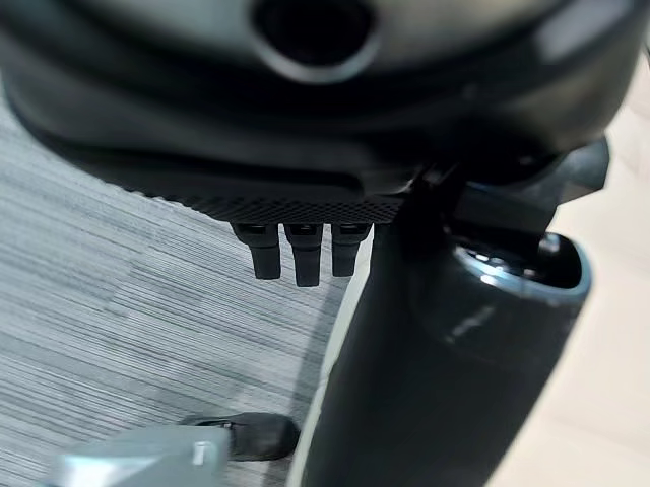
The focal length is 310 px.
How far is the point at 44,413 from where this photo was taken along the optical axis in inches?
19.54

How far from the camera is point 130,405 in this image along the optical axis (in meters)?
0.53

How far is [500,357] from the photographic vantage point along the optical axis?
63 millimetres

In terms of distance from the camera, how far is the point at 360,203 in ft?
0.24

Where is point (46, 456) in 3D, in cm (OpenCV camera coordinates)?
(-47.2, 32.4, 48.4)

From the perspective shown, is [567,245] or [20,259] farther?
[20,259]

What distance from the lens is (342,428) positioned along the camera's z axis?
85mm

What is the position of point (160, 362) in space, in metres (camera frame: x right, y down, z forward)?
(-0.319, 0.192, 0.550)

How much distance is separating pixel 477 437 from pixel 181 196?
0.09 m

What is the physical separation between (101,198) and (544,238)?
2.412 ft

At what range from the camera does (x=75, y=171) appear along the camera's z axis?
594 mm

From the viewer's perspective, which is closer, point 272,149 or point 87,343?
point 272,149

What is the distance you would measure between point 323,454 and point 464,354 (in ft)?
0.18

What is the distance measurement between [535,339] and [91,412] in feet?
2.24

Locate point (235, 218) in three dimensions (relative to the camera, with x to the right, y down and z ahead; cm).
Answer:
(-2.9, -1.0, 8.6)

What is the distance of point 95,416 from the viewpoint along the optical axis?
0.51 m

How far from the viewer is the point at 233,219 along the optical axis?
0.281 ft

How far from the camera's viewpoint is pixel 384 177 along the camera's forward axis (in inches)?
2.51

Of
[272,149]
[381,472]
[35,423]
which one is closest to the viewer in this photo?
[272,149]

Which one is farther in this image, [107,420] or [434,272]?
[107,420]

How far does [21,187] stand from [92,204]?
12.8cm

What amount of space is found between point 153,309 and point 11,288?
0.766ft

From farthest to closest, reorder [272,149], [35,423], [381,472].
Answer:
1. [35,423]
2. [381,472]
3. [272,149]
